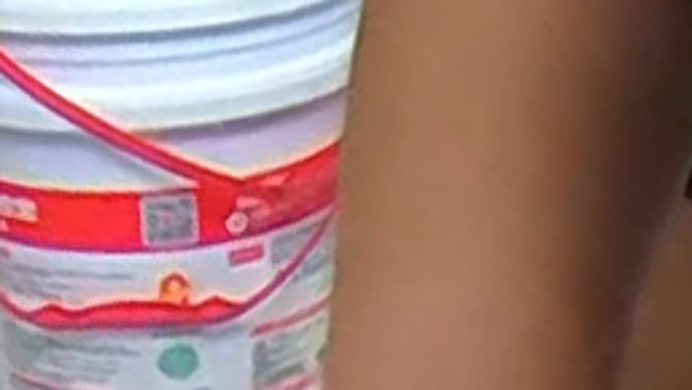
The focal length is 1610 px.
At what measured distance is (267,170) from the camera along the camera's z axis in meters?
0.85

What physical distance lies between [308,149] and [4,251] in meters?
0.17

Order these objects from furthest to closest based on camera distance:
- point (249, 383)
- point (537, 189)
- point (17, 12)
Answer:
point (249, 383)
point (17, 12)
point (537, 189)

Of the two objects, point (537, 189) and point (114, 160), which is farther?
point (114, 160)

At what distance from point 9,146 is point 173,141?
8.5 cm

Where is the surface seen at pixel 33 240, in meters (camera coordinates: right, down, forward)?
(-0.167, 0.025, 0.854)

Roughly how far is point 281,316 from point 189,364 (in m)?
0.06

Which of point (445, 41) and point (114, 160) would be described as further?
point (114, 160)

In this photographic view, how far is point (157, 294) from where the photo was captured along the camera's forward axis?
84.5cm

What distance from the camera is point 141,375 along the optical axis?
2.857 feet

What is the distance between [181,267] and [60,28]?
0.469ft

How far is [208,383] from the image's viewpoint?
0.88 metres

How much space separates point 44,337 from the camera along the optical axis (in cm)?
86.8

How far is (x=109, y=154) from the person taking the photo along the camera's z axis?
0.81 meters

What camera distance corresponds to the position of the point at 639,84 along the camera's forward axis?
0.38 m

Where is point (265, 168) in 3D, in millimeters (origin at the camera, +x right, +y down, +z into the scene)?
(-43, -14, 850)

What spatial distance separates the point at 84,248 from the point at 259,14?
0.508ft

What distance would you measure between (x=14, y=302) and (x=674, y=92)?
551 millimetres

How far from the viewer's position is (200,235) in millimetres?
843

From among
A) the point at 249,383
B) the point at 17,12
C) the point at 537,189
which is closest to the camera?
the point at 537,189

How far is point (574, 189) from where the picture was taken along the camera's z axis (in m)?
0.35

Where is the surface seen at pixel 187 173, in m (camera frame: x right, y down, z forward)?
(-0.082, -0.011, 0.826)

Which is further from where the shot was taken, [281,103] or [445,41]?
[281,103]
